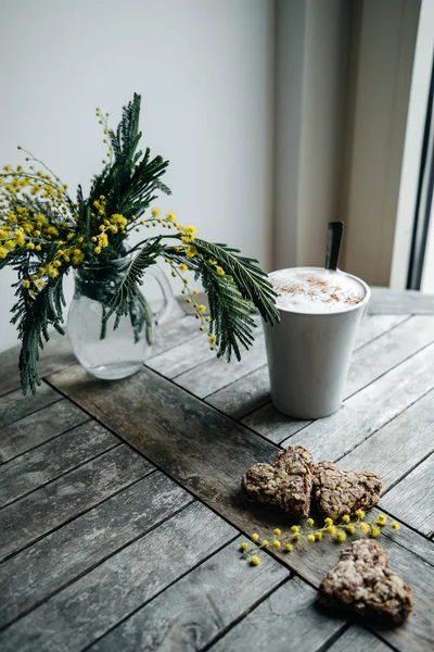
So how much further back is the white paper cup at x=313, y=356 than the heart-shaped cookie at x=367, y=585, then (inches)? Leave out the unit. 4.9
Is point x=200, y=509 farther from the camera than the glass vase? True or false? False
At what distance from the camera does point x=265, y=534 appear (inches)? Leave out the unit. 24.9
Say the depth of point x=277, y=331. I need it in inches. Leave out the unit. 27.9
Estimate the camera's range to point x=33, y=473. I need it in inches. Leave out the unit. 27.0
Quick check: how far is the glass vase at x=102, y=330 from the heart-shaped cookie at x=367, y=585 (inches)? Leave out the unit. 11.9
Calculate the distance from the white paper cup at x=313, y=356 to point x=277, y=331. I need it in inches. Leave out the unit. 1.3
